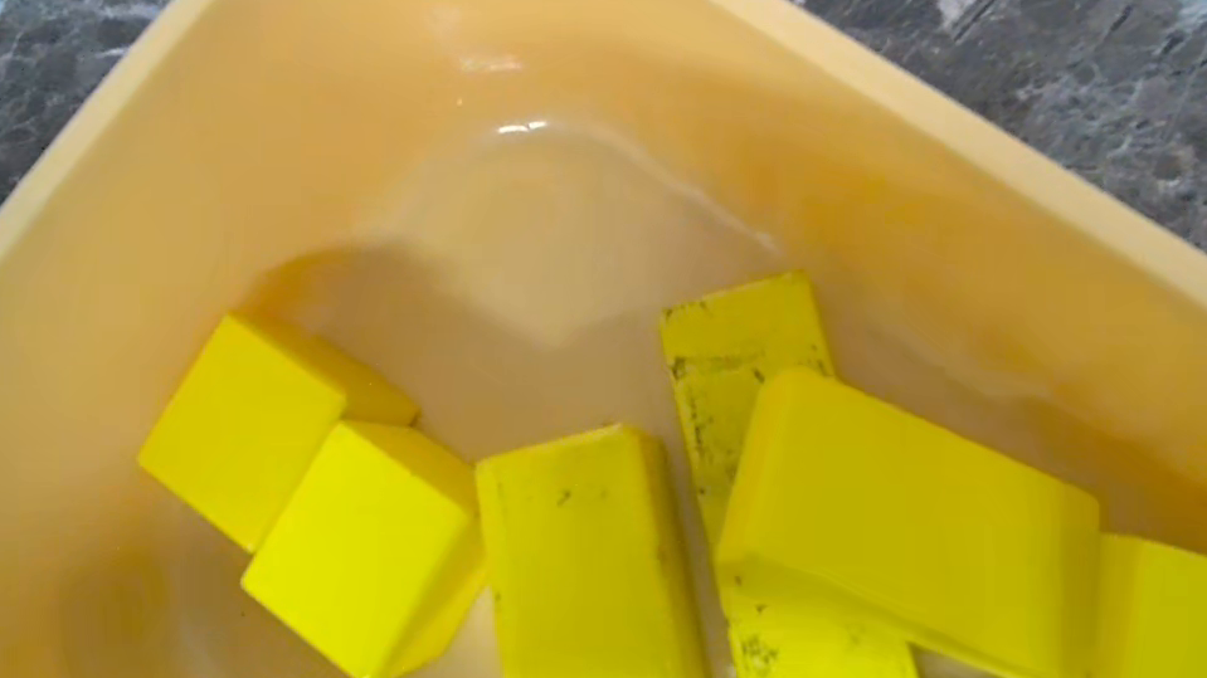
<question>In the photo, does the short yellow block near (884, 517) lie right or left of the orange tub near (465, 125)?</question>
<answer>right</answer>
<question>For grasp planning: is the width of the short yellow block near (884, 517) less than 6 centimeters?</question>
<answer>yes</answer>
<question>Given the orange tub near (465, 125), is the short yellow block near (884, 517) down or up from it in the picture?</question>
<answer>down</answer>
